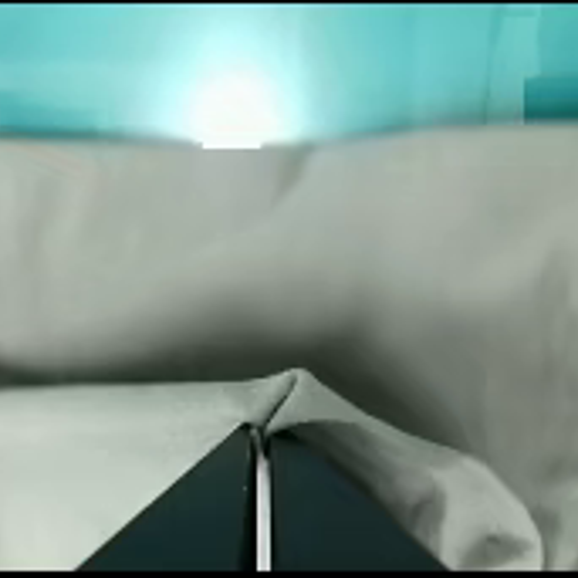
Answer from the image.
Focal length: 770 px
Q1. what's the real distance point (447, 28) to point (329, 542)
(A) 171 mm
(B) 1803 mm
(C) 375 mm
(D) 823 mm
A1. (A) 171 mm

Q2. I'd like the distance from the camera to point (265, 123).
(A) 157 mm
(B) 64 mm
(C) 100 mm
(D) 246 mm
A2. (D) 246 mm

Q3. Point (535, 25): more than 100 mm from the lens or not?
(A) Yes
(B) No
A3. (A) Yes

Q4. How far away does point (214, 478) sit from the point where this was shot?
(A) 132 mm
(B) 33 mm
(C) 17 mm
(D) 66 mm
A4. (A) 132 mm

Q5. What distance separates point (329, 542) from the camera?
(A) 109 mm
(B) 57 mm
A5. (A) 109 mm

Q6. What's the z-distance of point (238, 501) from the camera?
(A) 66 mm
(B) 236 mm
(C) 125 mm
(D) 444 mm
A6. (C) 125 mm

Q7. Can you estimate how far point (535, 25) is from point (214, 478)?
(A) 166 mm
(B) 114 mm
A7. (A) 166 mm

